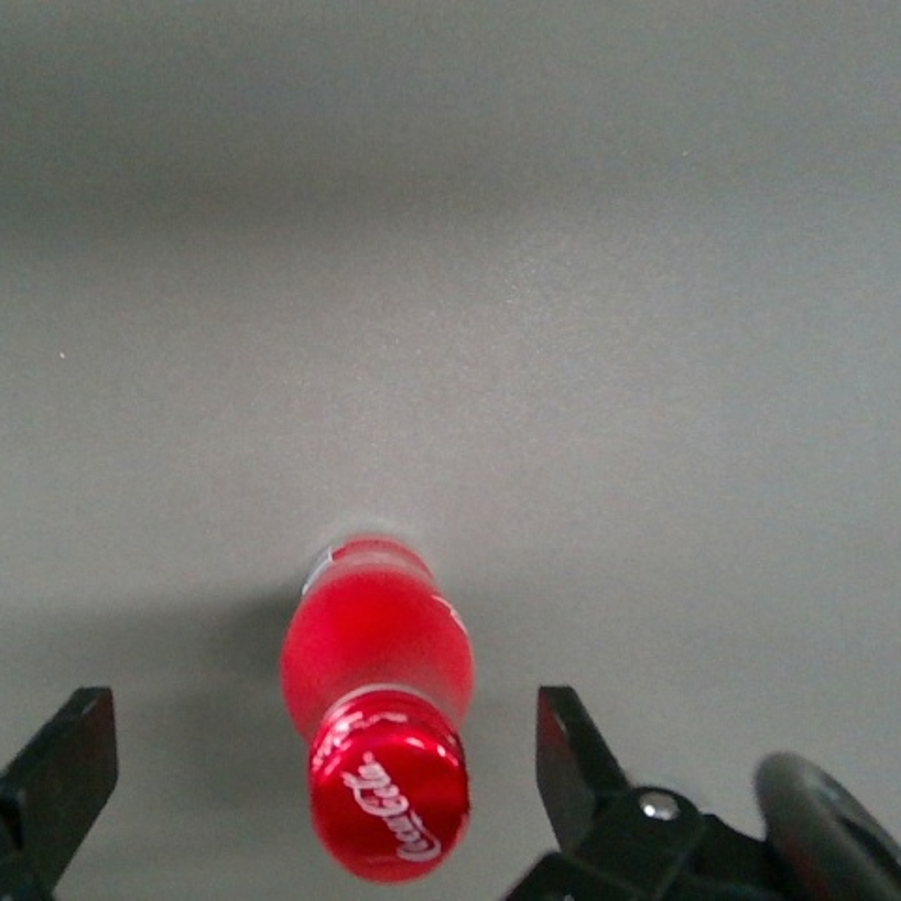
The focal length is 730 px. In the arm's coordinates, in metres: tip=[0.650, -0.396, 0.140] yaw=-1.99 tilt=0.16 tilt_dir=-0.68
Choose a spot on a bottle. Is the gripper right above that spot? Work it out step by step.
Bottle: pixel (380, 723)
Going straight down, the gripper lands at: (317, 699)
Offset right in the picture ~ 0.011 m
Offset up in the picture ~ 0.009 m (as if seen from straight overhead; perspective puts the point's pixel below the landing spot)
Picture right, in the arm's axes = (cos(yaw), sin(yaw)) = (cos(-1.99), sin(-1.99)) = (-0.407, -0.913)
Picture up, in the arm's axes = (-sin(yaw), cos(yaw)) = (0.913, -0.407)
Move = offset right * picture right + offset up * picture up = 0.011 * (-0.407, -0.913) + 0.009 * (0.913, -0.407) = (0.004, -0.014) m
Target = tip + move = (0.650, -0.396) + (0.004, -0.014) = (0.654, -0.410) m
Distance to move = sqrt(0.004**2 + (-0.014)**2) = 0.015 m
Lined up (within 0.02 m)? 0.015 < 0.02, so yes
